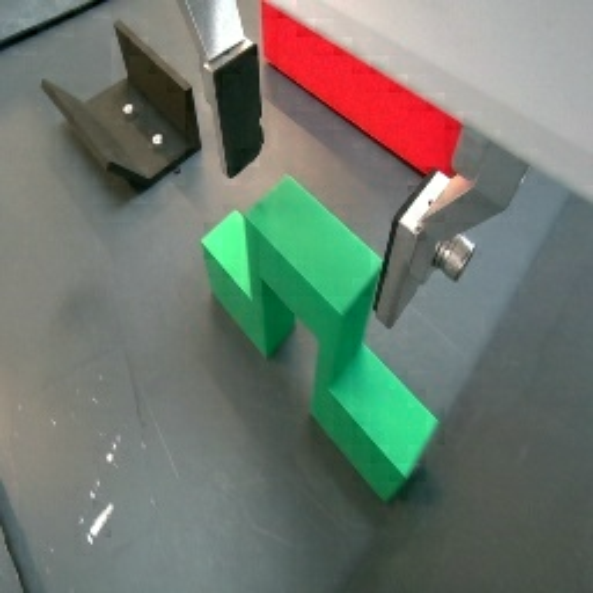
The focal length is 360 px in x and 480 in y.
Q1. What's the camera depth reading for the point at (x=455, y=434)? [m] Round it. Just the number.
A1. 0.21

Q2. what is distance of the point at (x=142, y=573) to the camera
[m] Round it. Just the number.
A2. 0.20

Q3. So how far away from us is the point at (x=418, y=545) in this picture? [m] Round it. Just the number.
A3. 0.18

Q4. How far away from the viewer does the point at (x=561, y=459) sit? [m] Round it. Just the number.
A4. 0.17

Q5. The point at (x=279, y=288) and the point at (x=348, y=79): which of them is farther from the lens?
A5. point at (x=348, y=79)

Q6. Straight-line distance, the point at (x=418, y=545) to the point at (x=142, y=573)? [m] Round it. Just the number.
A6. 0.15

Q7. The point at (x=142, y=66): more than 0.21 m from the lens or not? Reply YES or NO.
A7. YES

